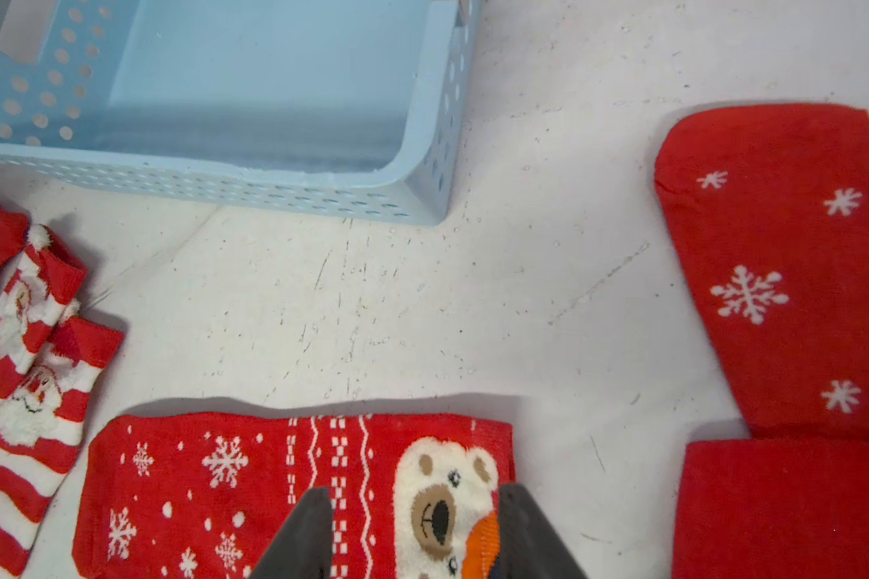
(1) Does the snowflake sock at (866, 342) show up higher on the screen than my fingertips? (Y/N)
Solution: Y.
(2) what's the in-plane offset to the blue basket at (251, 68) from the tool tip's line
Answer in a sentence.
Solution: Correction is 107 mm to the left and 67 mm up.
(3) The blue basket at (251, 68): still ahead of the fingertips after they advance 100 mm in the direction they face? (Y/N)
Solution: Y
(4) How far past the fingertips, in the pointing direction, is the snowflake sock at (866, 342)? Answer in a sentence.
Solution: The snowflake sock at (866, 342) is 68 mm ahead.
